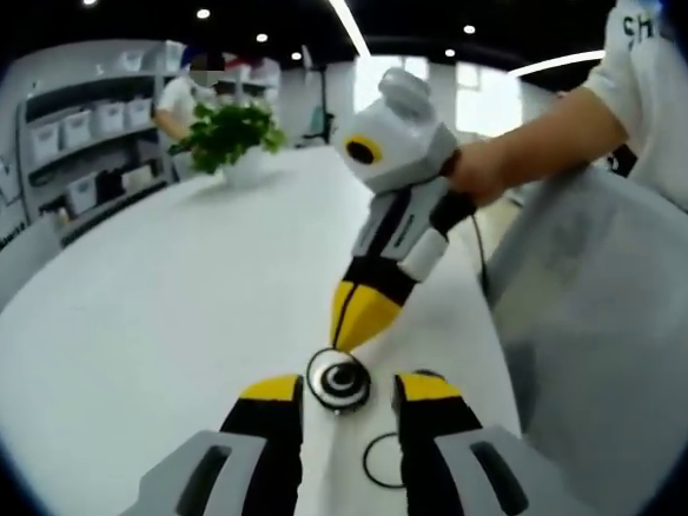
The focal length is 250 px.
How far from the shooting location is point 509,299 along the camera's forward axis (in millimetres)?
242

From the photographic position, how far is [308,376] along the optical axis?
173mm

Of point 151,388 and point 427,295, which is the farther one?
point 427,295

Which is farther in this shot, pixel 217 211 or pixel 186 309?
pixel 217 211

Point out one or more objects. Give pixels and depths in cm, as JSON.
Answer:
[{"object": "wheel", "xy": [339, 379], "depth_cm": 16.2}]

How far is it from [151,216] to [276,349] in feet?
2.26

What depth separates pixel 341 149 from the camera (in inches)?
6.78

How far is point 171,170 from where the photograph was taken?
5.780ft

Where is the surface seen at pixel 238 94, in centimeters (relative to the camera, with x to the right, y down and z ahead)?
(-144.1, -223.9, 267.7)

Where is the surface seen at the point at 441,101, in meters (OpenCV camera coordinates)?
(1.932, -3.098, 3.998)

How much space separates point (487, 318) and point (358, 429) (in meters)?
0.17

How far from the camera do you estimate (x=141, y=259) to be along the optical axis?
36.2 cm

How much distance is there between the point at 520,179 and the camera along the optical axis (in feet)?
0.62

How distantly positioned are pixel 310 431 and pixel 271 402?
0.299 feet

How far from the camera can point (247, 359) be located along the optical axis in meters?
0.20

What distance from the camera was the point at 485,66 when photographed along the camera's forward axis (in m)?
3.33

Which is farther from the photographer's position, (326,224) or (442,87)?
(442,87)

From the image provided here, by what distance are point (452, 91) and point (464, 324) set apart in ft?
17.56
